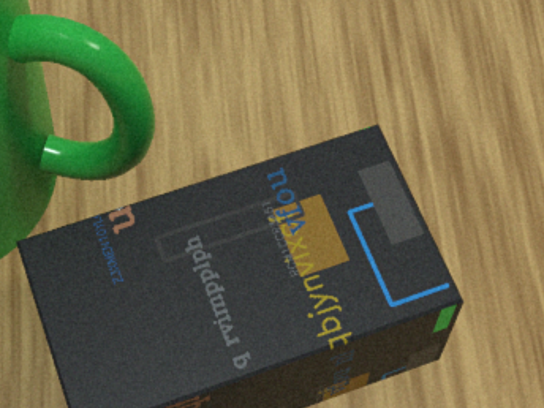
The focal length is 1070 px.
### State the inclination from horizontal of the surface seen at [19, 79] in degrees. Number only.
86

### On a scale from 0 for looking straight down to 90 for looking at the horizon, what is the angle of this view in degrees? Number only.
28

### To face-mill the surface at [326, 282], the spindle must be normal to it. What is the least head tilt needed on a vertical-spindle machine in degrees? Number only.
0

